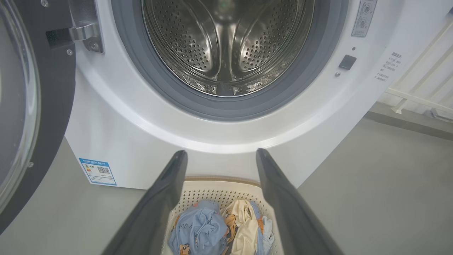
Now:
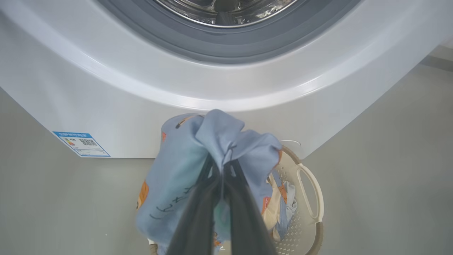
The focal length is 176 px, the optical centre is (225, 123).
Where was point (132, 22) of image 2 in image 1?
[167, 92]
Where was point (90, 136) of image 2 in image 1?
[107, 164]
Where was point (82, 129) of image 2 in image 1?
[103, 158]
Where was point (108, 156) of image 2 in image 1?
[114, 184]
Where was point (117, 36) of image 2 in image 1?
[155, 98]
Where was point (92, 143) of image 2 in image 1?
[106, 172]
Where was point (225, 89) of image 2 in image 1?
[219, 137]
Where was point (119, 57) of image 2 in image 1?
[152, 110]
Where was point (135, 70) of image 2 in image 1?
[160, 119]
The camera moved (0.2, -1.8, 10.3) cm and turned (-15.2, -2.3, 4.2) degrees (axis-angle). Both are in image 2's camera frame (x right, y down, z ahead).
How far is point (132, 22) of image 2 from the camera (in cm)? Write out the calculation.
In image 1: (167, 92)
Lens distortion: small
With the camera's turn undone = (167, 92) rotated by (15.2, 2.3, -4.2) degrees = (166, 46)
Parallax in x = 166 - 132 = 34 px
Pixels from centre = 166 - 225 = -59 px
Depth = (focal length * move right - pixels from centre * move ahead) / parallax = (176 * 0.2 - (-59) * 10.3) / 34 = (35.2 - (-607.7)) / 34 = 642.9 / 34 = 18.9 cm
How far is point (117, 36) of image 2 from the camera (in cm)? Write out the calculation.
In image 1: (155, 98)
Lens distortion: small
With the camera's turn undone = (155, 98) rotated by (15.2, 2.3, -4.2) degrees = (155, 54)
Parallax in x = 155 - 117 = 38 px
Pixels from centre = 155 - 225 = -70 px
Depth = (focal length * move right - pixels from centre * move ahead) / parallax = (176 * 0.2 - (-70) * 10.3) / 38 = (35.2 - (-721)) / 38 = 756.2 / 38 = 19.9 cm
